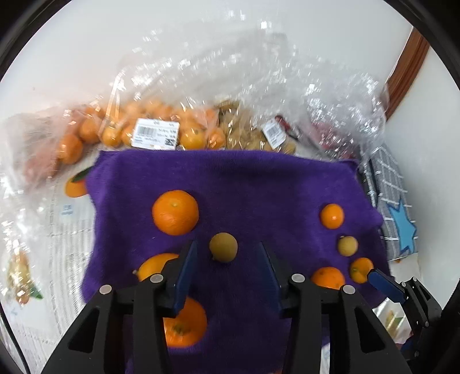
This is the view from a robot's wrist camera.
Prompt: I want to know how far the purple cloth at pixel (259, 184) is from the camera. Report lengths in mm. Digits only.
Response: 207

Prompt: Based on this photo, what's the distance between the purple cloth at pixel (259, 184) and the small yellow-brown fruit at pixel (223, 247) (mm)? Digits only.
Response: 95

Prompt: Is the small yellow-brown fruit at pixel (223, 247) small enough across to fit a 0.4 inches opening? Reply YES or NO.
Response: NO.

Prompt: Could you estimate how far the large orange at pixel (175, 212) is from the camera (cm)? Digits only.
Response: 13.9

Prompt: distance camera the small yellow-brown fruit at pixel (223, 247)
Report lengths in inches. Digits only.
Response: 5.7

